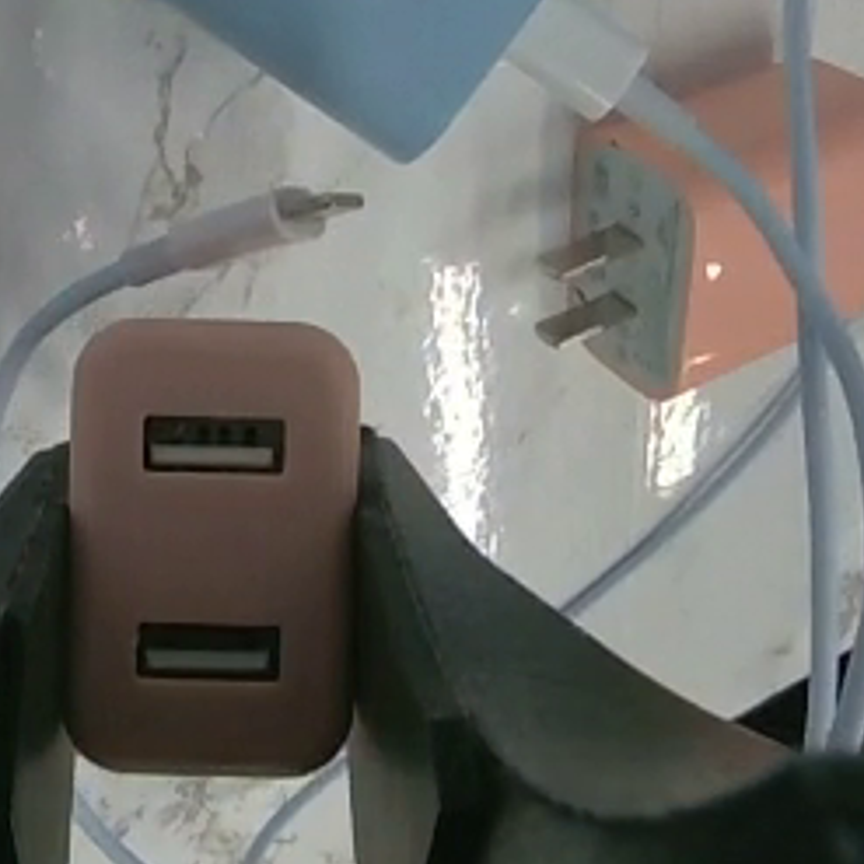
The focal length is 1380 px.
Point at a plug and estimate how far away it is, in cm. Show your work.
Position in the image: (215, 428)
Opposite edges: (209, 770), (217, 322)
Size in pixels = √((217 − 209)² + (770 − 322)²) = 448 px
Real size ≈ 3.8 cm
Depth = focal length × real size ÷ size in pixels = 1380 × 3.8 ÷ 448 = 11.7 cm
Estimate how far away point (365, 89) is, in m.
0.139
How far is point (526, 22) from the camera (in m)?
0.137
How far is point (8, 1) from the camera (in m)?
0.157
